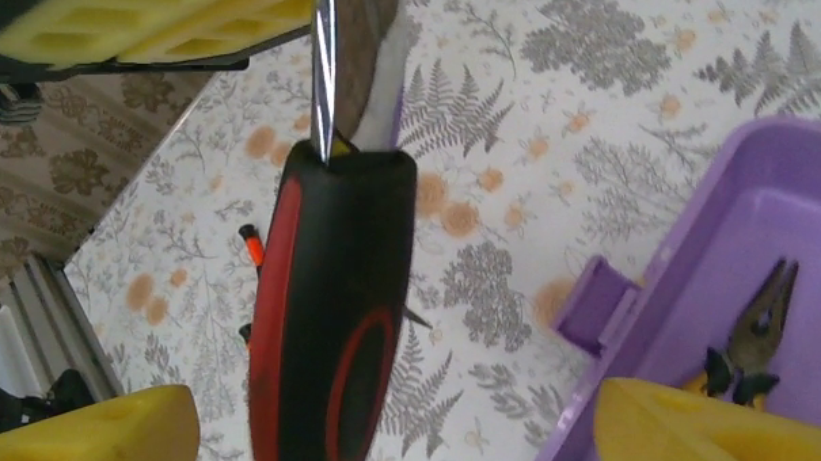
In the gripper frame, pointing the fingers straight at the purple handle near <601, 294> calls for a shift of 0.112m right and 0.090m down.
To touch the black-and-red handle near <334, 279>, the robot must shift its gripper 0.008m left, 0.038m up and 0.017m back.
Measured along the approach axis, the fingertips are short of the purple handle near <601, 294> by 0.164m.
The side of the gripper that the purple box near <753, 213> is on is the right.
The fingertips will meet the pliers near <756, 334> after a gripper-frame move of 0.200m right, 0.113m down and 0.159m forward.
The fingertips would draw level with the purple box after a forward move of 0.216m.
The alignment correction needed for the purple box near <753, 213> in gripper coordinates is 0.221m right and 0.068m down.
